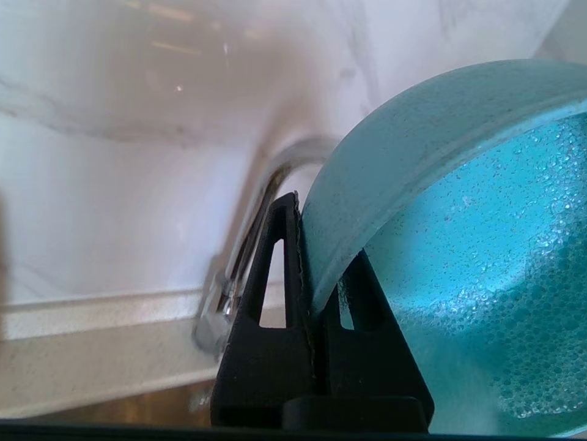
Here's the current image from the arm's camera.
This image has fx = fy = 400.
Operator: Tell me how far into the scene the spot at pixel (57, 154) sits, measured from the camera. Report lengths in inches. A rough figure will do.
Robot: about 14 inches
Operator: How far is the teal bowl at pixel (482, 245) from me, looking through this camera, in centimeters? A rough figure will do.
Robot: about 18 centimeters
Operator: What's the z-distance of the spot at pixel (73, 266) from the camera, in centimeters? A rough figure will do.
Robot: about 42 centimeters
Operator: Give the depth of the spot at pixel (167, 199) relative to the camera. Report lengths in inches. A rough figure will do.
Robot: about 17 inches
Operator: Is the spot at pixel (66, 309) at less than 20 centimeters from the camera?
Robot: no
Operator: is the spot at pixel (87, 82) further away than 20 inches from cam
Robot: no
